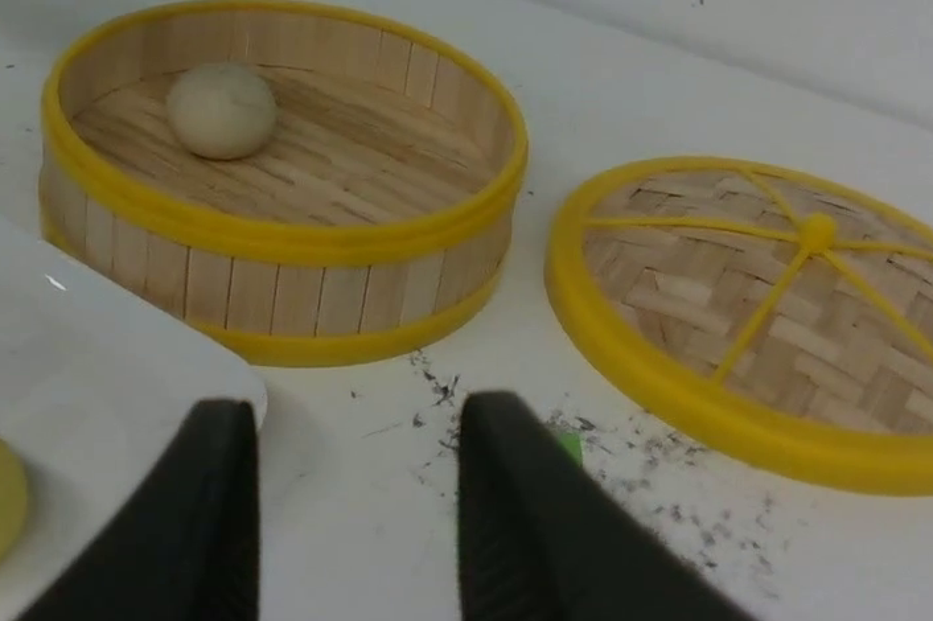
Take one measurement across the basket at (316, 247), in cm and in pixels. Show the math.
True span ≈ 19.8 cm
Edges: (45, 149), (510, 215)
Span in pixels = √((510 − 45)² + (215 − 149)²) = 470 px
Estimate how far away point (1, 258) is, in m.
0.511
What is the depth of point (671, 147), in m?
0.686
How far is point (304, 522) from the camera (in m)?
0.420
